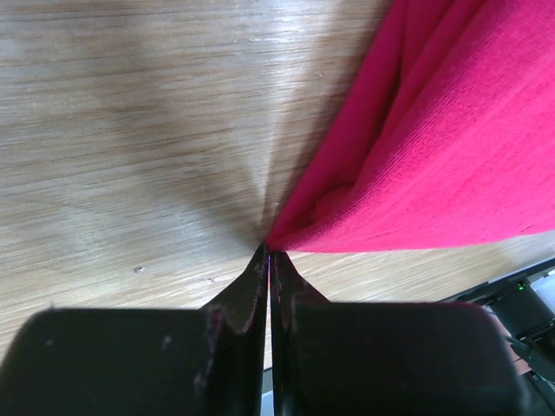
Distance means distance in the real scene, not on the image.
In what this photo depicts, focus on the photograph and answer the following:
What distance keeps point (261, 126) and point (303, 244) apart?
0.06m

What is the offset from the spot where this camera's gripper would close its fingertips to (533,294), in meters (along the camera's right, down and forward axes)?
(0.356, 0.098, 0.316)

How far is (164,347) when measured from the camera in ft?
0.10

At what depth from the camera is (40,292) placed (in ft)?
0.38

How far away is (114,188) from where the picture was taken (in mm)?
92

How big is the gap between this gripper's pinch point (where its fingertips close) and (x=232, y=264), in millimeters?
18

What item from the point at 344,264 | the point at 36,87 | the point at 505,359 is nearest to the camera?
the point at 505,359

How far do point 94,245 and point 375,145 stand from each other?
9.1 cm

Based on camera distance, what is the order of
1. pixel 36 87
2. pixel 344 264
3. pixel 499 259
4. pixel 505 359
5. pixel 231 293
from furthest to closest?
pixel 499 259 > pixel 344 264 > pixel 231 293 > pixel 36 87 > pixel 505 359

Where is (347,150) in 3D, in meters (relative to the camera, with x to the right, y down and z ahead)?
(0.022, -0.019, 0.107)

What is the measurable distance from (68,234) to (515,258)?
457 millimetres

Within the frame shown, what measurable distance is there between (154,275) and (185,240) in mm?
23

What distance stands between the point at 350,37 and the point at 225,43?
3.1 cm

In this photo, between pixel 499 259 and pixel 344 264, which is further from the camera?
pixel 499 259

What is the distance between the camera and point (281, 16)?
72mm

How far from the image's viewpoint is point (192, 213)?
11.2 cm

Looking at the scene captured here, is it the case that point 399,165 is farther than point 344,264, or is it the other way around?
point 344,264

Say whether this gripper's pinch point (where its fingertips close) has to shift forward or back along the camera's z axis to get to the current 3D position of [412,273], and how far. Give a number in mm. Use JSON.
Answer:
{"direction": "forward", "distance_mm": 123}

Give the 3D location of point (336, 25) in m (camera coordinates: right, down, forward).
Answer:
(0.014, -0.043, 0.078)

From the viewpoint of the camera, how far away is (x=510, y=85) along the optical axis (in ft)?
0.26

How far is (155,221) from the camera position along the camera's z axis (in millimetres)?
109

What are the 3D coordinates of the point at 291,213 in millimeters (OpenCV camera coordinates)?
(5, 1, 129)

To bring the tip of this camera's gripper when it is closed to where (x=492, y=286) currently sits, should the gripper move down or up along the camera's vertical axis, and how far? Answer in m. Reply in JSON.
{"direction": "down", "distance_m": 0.086}

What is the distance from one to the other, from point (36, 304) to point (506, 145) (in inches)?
6.55

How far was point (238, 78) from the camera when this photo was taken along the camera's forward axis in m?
0.08

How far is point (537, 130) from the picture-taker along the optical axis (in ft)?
0.34

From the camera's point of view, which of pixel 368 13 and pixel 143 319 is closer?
pixel 143 319
